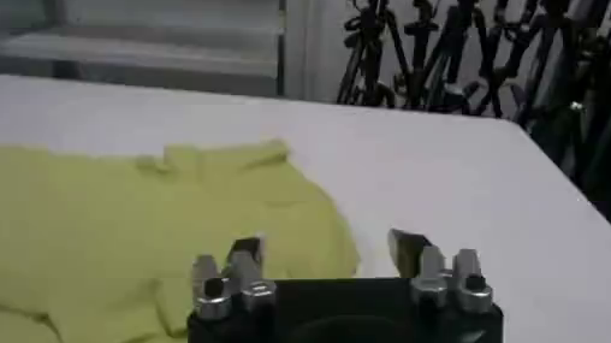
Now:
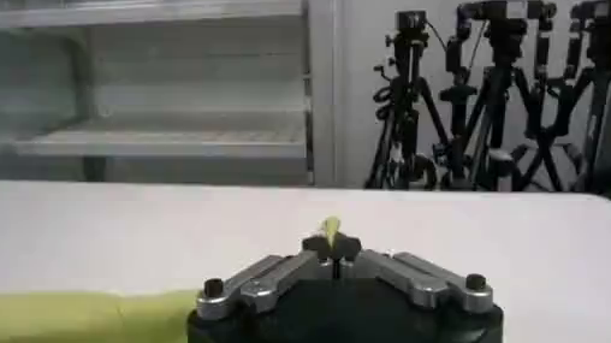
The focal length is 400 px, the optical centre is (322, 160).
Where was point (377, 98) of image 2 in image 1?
[347, 26]
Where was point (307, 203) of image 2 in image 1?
[275, 111]
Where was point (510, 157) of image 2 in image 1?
[463, 92]
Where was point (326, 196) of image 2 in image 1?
[292, 107]
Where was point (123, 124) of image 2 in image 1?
[96, 33]
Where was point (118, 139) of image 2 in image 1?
[93, 47]
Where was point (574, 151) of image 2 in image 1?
[518, 91]
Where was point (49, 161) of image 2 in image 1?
[21, 65]
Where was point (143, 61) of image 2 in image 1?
out of view
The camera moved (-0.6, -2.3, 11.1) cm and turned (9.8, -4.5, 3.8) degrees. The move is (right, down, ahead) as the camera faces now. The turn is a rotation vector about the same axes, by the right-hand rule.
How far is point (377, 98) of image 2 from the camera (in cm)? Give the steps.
Same point in image 1: (347, 26)
Lens distortion: small
Corrected for the turn = (347, 26) rotated by (-9.8, 4.5, -3.8) degrees = (371, 96)
Disparity in x = 371 - 377 = -6 px, too small to triangulate
Estimated depth ≈ 129.2 cm
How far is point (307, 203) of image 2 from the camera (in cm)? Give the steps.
Same point in image 1: (275, 111)
Lens distortion: small
Corrected for the turn = (275, 111) rotated by (-9.8, 4.5, -3.8) degrees = (306, 182)
Disparity in y = 182 - 203 = -21 px
Pixels from centre = 182 - 160 = 22 px
Depth = (focal length · move down - pixels from centre · move ahead) / disparity = (400 · (-2.3) - 22 · 11.1) / (-21) = (-920 - 244.2) / (-21) = -1164.2 / (-21) = 55.4 cm
